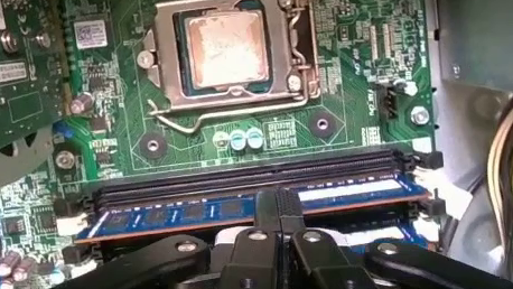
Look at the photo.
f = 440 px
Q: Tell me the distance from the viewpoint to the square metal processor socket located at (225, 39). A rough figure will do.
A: It's about 7 in away.
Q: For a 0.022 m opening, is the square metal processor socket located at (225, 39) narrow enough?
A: No.
